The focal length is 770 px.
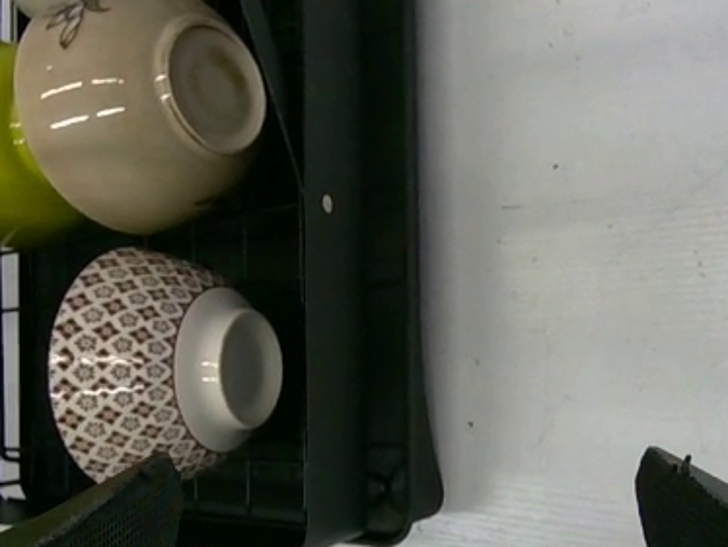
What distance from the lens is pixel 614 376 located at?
343 millimetres

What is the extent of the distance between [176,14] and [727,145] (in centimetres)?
24.0

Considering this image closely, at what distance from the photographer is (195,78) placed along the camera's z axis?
339 mm

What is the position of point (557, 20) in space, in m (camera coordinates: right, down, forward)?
(0.093, -0.120, 0.374)

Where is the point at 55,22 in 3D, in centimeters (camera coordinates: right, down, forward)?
(-12.7, -10.3, 33.7)

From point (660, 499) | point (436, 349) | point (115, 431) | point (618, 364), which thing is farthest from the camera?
point (436, 349)

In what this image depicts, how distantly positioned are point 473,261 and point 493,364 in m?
0.053

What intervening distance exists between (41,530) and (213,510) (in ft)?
1.081

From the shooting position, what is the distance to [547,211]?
0.368 metres

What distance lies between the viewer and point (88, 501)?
0.116 metres

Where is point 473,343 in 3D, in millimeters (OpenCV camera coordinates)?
(56, 36, 383)

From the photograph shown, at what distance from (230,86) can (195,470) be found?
171mm

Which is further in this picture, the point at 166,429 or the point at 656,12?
the point at 656,12

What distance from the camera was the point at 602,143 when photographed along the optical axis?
1.170ft

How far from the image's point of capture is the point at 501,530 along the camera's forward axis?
36.6 centimetres

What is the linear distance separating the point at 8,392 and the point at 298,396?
237mm

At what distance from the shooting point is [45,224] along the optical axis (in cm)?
41.8

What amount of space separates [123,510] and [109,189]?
241 mm

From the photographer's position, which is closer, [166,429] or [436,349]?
[166,429]

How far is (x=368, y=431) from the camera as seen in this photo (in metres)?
0.348

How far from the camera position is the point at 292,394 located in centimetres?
40.6

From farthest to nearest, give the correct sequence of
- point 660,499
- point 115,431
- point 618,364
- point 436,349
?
point 436,349 > point 618,364 > point 115,431 > point 660,499

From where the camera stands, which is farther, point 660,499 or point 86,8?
point 86,8
